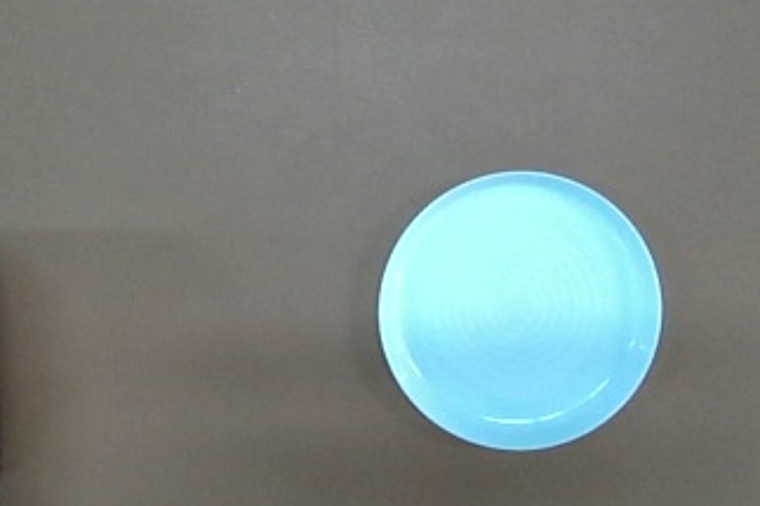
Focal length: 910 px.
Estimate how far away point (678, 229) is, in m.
0.60
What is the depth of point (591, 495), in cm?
62.2
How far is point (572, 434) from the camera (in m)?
0.60
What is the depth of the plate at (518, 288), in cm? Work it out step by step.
True span ~ 18.3 cm
Edge pixels: (380, 310), (660, 310)
Apparent span = 660 - 380 = 280 px
Distance from the camera = focal length * true span / apparent span = 910 * 18.3 / 280 = 59.5 cm
